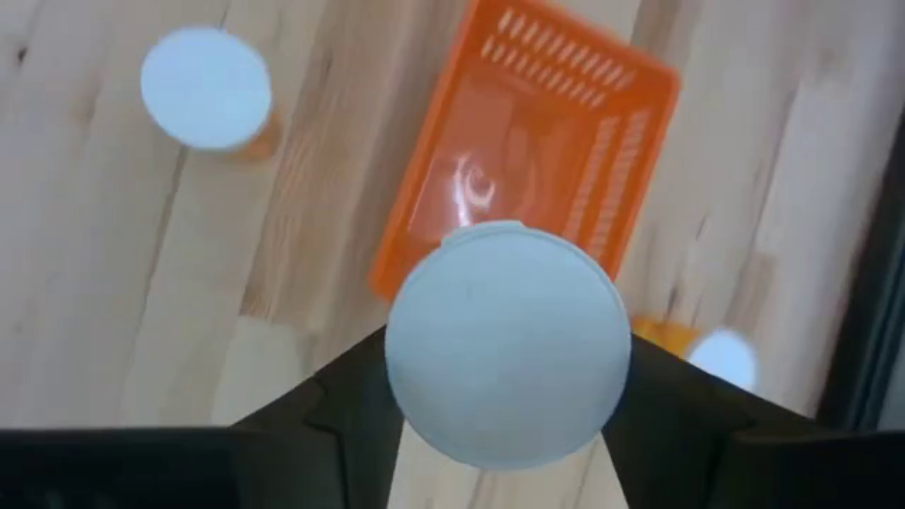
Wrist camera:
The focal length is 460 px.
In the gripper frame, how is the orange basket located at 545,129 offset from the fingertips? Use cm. Move the gripper 4.4 cm to the right, 3.1 cm up and 18.4 cm forward.
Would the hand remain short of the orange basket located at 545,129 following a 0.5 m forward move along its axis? No
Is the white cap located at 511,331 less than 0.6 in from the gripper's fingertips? No
